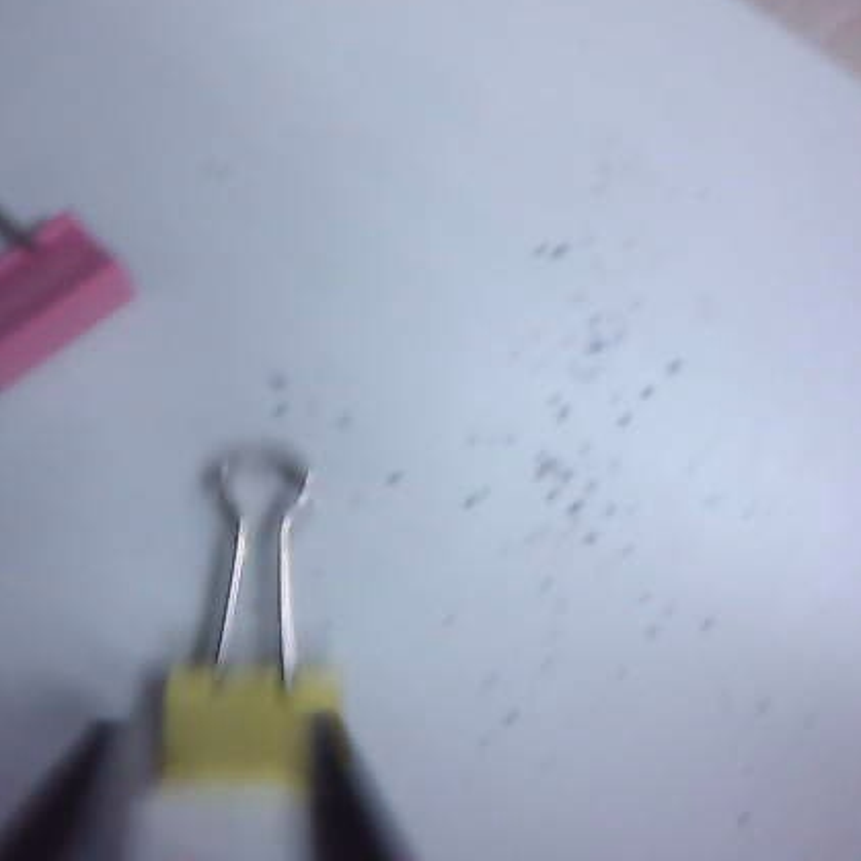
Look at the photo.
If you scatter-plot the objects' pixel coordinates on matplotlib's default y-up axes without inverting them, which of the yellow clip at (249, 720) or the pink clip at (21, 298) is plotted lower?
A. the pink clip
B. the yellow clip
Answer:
A
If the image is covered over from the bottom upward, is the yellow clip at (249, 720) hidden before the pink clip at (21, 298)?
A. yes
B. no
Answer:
A
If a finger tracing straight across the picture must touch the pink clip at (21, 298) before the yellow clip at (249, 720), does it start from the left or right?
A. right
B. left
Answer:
B
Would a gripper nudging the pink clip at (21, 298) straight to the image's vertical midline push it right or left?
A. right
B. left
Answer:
A
